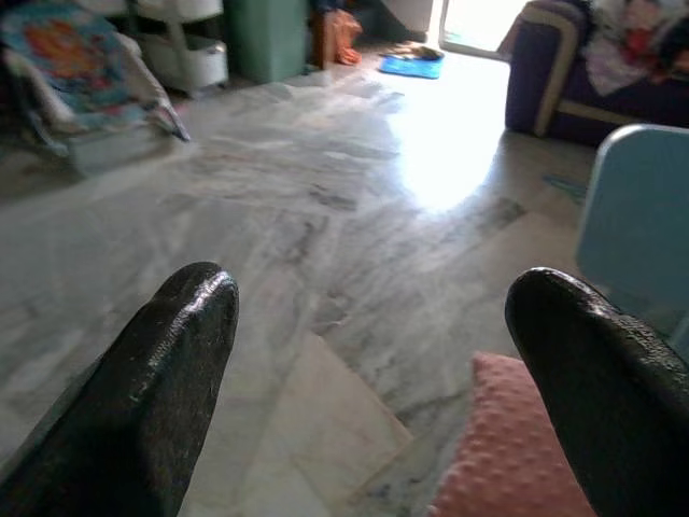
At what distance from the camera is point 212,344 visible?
85 mm

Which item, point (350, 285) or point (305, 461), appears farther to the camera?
point (350, 285)

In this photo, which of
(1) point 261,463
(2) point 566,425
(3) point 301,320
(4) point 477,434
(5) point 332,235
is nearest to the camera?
(2) point 566,425

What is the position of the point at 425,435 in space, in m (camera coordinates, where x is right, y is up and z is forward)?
(0.154, -0.359, 0.865)

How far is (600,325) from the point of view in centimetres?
7.3

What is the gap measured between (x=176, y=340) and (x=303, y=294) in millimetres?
1075

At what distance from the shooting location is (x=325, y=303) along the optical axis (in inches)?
43.95

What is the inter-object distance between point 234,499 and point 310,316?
1.427 feet

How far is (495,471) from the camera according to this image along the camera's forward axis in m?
0.462

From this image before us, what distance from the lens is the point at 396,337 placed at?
1041 millimetres

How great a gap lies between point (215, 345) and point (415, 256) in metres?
1.199

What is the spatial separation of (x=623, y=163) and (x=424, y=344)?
2.147ft

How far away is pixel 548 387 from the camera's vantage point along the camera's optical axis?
8.8 cm

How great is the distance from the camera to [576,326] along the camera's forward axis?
0.257ft

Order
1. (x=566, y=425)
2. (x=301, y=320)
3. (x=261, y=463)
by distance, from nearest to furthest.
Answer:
(x=566, y=425), (x=261, y=463), (x=301, y=320)

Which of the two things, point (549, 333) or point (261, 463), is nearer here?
point (549, 333)

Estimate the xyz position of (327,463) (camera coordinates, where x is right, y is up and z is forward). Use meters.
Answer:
(-0.039, -0.395, 0.823)

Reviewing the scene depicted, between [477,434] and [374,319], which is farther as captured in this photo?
[374,319]

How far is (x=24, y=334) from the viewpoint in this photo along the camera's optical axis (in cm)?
100.0

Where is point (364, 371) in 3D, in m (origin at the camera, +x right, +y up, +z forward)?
(0.036, -0.257, 0.968)

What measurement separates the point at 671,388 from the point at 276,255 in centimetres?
121.1

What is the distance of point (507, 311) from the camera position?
10.6 centimetres
